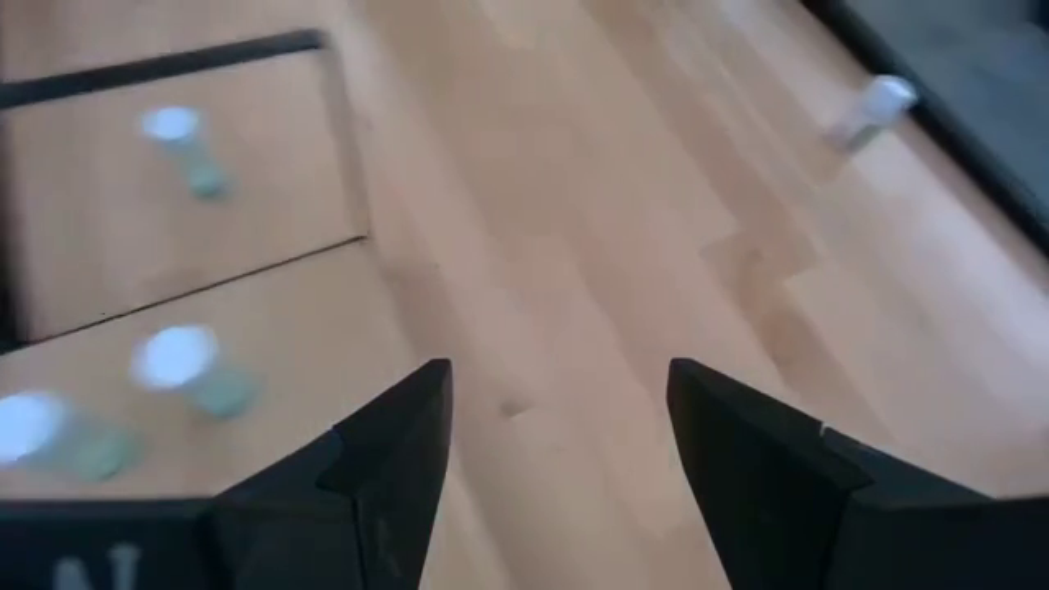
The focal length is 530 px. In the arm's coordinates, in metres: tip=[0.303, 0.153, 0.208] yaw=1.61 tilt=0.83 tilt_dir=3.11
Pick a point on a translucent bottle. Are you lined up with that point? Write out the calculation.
Translucent bottle: pixel (181, 367)
Where the gripper would land, going straight down: (511, 497)
Gap right in the image: about -0.141 m
Gap up in the image: about 0.036 m
Image right, in the arm's axes = (cos(yaw), sin(yaw)) = (cos(1.61), sin(1.61)) = (-0.039, 0.999)
Image up, in the arm's axes = (-sin(yaw), cos(yaw)) = (-0.999, -0.039)
Move = gap right * image right + gap up * image up = -0.141 * (-0.039, 0.999) + 0.036 * (-0.999, -0.039) = (-0.030, -0.142) m
New position = tip + move = (0.303, 0.153) + (-0.030, -0.142) = (0.273, 0.011) m
Length of the move = sqrt((-0.030)^2 + (-0.142)^2) = 0.145 m
Lined up (within 0.02 m)? 0.145 >= 0.02, so no
